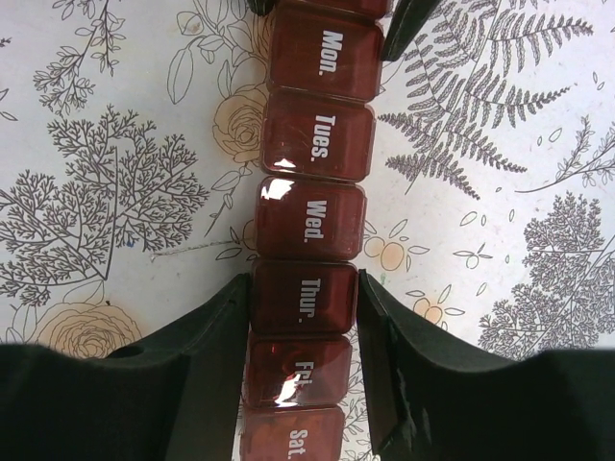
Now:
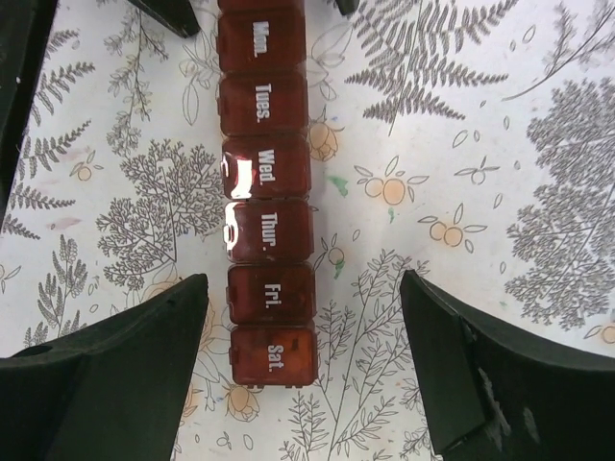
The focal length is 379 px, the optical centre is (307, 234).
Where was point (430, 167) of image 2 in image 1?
[434, 240]
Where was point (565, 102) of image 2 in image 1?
[561, 210]
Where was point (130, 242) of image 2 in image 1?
[39, 238]
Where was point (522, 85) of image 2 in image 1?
[534, 183]
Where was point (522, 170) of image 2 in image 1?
[509, 265]
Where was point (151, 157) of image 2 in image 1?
[102, 129]
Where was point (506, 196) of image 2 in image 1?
[489, 286]
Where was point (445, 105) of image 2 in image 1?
[466, 179]
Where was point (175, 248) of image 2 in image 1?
[109, 261]
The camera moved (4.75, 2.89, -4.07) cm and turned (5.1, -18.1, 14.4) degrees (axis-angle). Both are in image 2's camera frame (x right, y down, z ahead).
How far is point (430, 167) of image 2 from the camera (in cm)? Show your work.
Same point in image 1: (434, 240)
Lens distortion: small
Without the rotation = (434, 240) rotated by (-5.1, 18.1, -14.4) degrees = (589, 223)
Parallax in x = 589 - 430 = 159 px
Pixels from centre = 589 - 307 = 282 px
Depth = (focal length * move right - pixels from centre * move ahead) / parallax = (379 * 4.75 - 282 * (-4.07)) / 159 = (1800.25 - (-1147.74)) / 159 = 2947.99 / 159 = 18.5 cm
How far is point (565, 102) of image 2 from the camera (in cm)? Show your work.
Same point in image 1: (561, 210)
Lens distortion: small
Without the rotation = (561, 210) rotated by (-5.1, 18.1, -14.4) degrees = (768, 140)
Parallax in x = 768 - 565 = 203 px
Pixels from centre = 768 - 307 = 461 px
Depth = (focal length * move right - pixels from centre * move ahead) / parallax = (379 * 4.75 - 461 * (-4.07)) / 203 = (1800.25 - (-1876.27)) / 203 = 3676.52 / 203 = 18.1 cm
